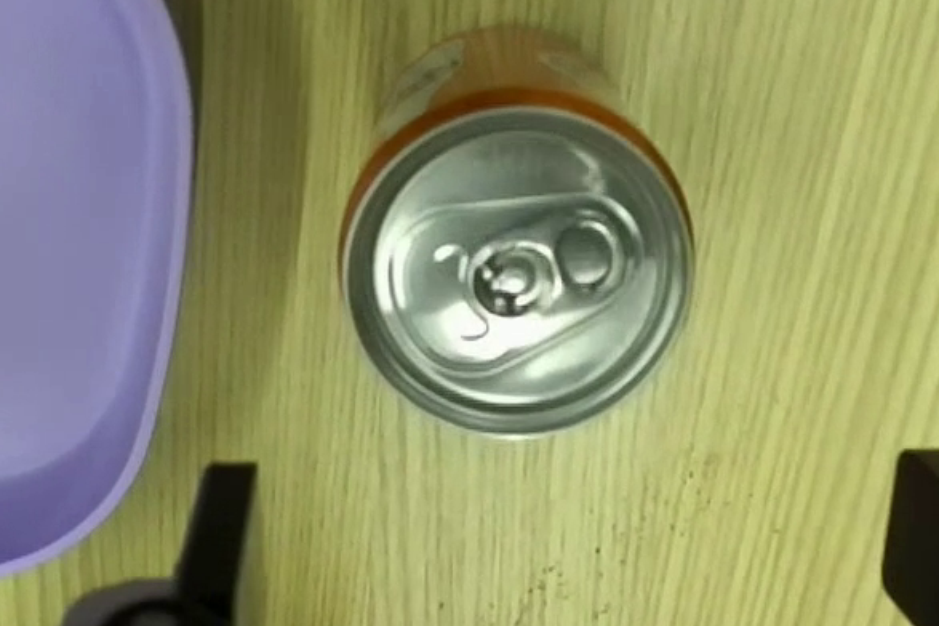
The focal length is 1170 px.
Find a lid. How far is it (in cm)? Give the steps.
Pixel: (519, 253)
Edge pixels: (395, 383), (644, 152)
Span in pixels = sqrt((644 - 395)**2 + (383 - 152)**2) = 340 px
Real span ~ 5.3 cm
Distance = focal length * real span / span in pixels = 1170 * 5.3 / 340 = 18.2 cm
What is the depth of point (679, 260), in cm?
18.0
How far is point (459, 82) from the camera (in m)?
0.195
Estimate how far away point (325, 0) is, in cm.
26.9
